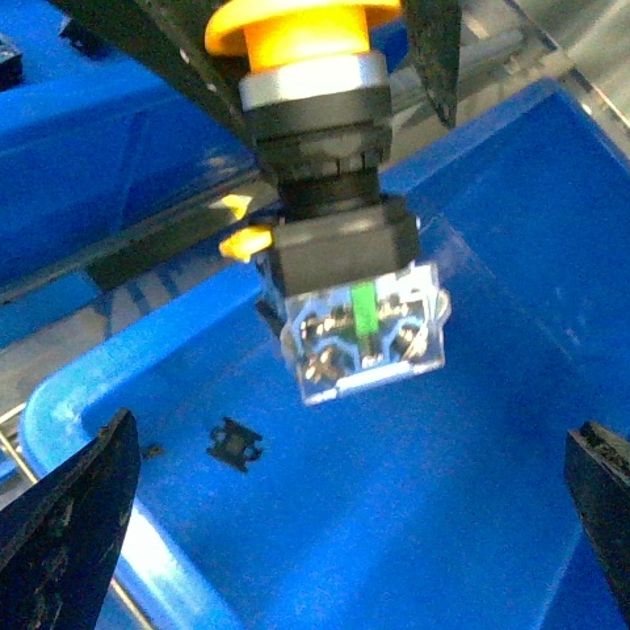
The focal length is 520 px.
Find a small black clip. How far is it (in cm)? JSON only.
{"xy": [234, 445], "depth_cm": 35.6}
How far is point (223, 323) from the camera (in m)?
0.220
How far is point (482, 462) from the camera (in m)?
0.449
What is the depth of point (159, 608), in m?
0.156
